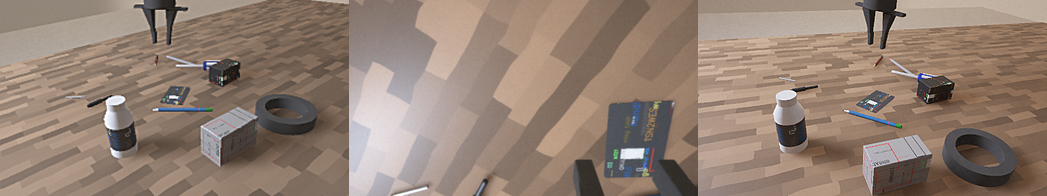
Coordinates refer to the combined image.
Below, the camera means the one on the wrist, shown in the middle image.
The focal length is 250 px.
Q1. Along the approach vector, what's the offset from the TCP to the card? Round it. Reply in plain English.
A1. Around 0.10 metres forward.

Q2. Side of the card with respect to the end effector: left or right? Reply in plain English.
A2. Right, I think.

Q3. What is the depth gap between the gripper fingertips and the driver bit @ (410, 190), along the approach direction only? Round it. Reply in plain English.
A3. 0.10 metres more.

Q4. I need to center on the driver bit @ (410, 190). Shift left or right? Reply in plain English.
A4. Confirmed: left.

